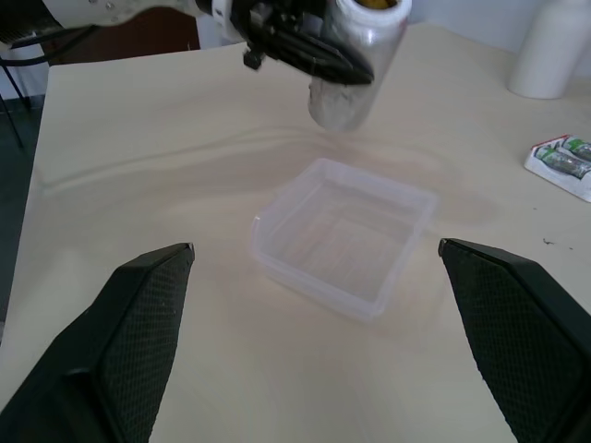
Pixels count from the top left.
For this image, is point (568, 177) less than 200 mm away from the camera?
no
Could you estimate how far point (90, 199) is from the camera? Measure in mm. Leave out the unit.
332
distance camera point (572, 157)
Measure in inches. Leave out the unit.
13.8
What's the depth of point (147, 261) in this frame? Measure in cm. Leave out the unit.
8.0
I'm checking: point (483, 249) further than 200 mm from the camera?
no
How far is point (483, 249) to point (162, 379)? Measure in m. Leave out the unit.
0.079
